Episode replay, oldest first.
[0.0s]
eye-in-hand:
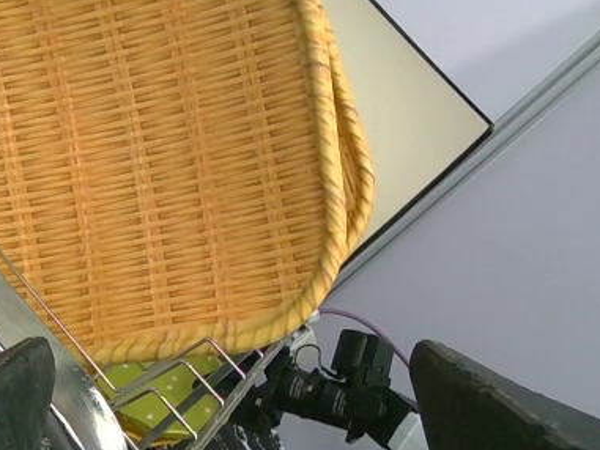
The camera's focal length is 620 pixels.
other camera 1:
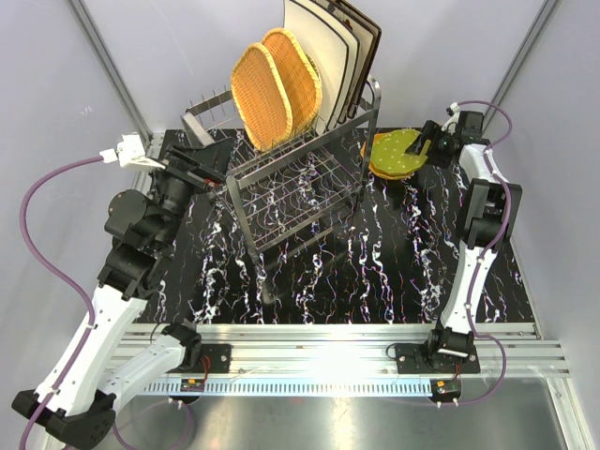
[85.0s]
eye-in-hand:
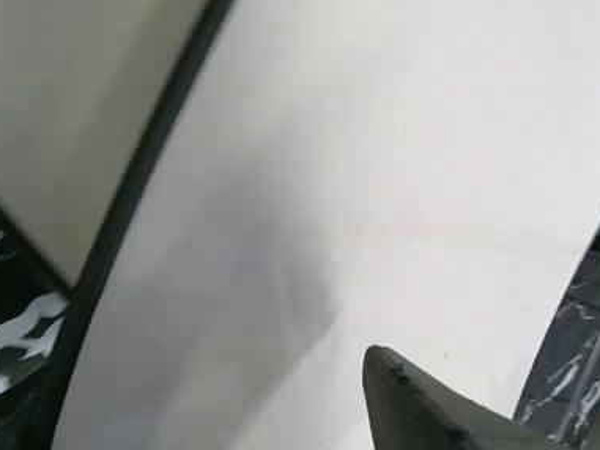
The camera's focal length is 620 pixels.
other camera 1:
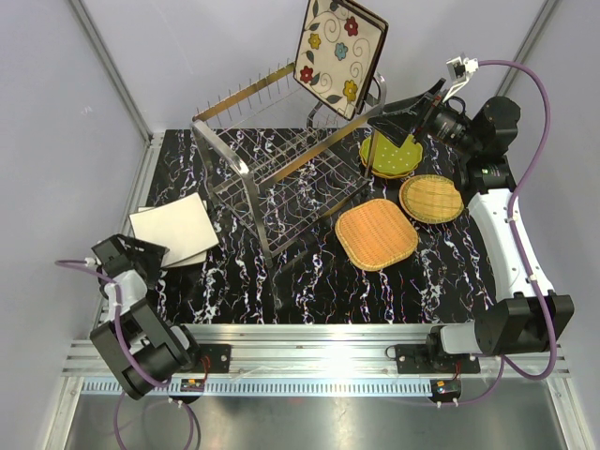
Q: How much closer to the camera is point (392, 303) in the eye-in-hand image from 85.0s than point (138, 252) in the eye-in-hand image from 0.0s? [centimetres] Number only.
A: 10.3
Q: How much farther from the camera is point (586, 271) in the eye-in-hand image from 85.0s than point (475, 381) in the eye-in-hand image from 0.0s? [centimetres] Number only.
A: 23.9
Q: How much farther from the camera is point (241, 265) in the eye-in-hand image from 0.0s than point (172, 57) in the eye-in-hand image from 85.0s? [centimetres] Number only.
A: 15.0
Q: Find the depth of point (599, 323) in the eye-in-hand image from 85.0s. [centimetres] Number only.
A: 39.1
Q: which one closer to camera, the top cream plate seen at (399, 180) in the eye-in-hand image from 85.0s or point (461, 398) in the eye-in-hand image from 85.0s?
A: point (461, 398) in the eye-in-hand image from 85.0s
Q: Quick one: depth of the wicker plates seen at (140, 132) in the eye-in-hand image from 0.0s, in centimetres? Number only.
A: 30.8
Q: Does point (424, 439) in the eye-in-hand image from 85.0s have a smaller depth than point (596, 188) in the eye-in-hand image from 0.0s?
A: Yes
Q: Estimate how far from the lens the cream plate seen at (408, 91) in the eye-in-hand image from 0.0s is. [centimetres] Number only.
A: 40.0
